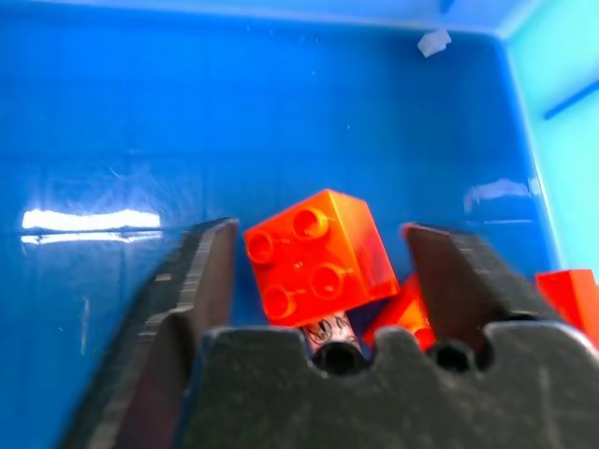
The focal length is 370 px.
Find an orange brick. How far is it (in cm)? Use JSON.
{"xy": [319, 259], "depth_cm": 9.7}
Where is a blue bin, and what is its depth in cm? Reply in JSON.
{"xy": [156, 117], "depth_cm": 13.0}
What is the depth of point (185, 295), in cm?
6.7
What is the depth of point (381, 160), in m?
0.142
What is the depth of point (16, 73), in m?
0.125
